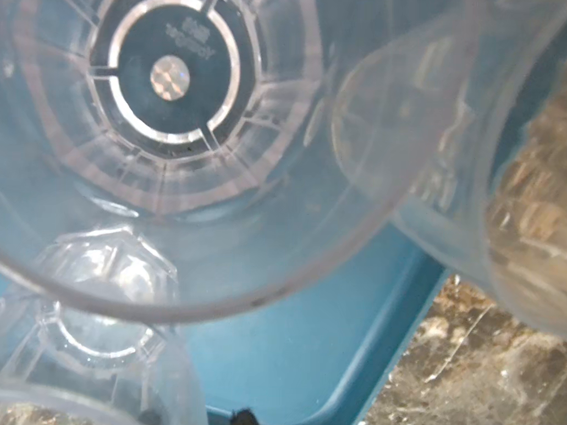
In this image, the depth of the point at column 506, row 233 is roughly 7.6 in.
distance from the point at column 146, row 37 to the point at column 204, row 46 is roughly 0.8 in
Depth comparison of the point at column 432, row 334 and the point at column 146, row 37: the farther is the point at column 432, row 334.
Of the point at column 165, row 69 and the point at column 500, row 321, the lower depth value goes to the point at column 165, row 69.
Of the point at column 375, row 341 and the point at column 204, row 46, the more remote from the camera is the point at column 375, row 341.
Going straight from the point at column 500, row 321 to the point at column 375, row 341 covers 2.6 in.
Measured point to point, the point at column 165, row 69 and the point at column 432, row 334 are 6.6 in apart.
